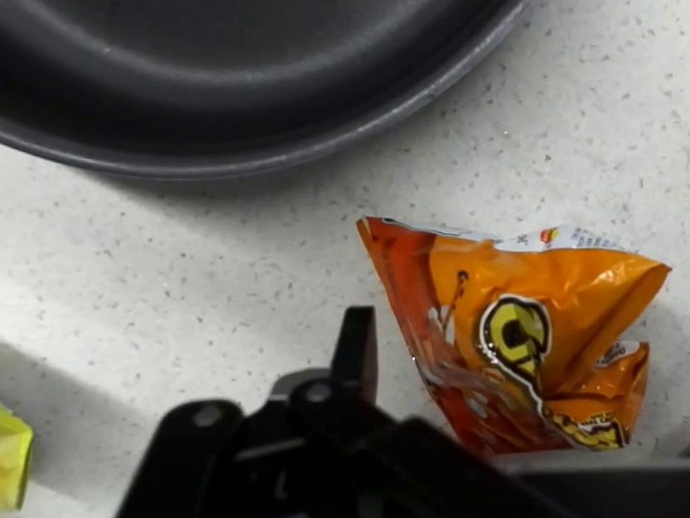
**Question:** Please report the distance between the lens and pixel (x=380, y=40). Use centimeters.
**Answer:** 23.4 cm.

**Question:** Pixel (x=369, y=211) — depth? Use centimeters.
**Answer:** 25.8 cm.

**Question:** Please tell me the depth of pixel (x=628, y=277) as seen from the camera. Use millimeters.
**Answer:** 187 mm.

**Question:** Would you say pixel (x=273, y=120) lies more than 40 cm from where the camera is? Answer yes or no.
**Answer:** No.

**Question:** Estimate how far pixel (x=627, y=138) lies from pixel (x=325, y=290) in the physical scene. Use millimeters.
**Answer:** 138 mm.

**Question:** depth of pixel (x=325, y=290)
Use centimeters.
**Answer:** 27.1 cm.

